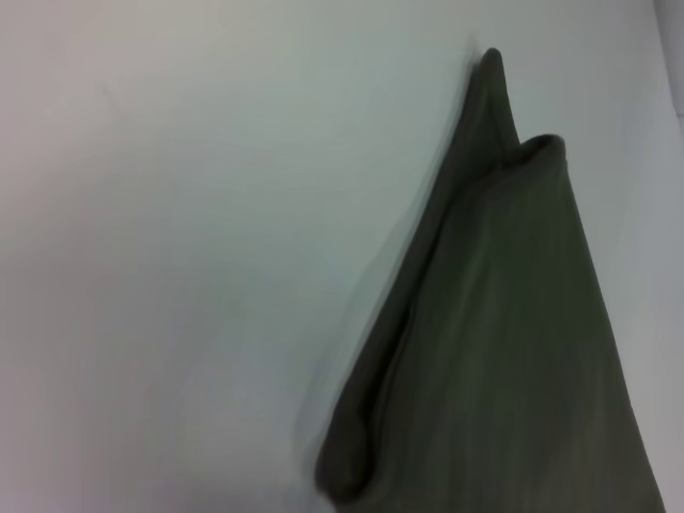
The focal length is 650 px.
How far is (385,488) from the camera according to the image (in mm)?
212

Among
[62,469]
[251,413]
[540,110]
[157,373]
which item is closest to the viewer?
[62,469]

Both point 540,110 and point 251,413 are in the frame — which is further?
point 540,110

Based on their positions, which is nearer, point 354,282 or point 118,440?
point 118,440

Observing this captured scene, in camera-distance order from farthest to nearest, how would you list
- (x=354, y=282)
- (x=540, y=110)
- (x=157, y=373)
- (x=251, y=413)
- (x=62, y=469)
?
(x=540, y=110) > (x=354, y=282) > (x=251, y=413) > (x=157, y=373) > (x=62, y=469)

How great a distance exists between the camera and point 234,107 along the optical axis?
0.18 m

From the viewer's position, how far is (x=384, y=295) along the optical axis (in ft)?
0.77

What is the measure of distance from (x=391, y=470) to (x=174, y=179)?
121 mm

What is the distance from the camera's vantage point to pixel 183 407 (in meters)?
0.15

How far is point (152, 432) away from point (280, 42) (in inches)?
4.69

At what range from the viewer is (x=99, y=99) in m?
0.14

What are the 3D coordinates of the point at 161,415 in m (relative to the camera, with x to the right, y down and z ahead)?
(-0.039, 0.035, 0.149)

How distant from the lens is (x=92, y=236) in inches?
5.42

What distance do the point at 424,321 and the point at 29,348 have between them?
154 millimetres

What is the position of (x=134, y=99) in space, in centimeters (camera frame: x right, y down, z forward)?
(-4.6, -3.7, 15.0)

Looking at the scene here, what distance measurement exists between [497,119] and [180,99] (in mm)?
201

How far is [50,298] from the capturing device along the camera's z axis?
12.9 cm

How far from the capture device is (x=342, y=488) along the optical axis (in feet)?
0.66

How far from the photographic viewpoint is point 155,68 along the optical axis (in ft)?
0.51

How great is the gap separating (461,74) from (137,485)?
0.24 m

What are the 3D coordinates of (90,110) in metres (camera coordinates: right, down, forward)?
(-0.052, -0.032, 0.140)

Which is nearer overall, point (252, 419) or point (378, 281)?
point (252, 419)

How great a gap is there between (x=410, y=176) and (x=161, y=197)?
0.423ft
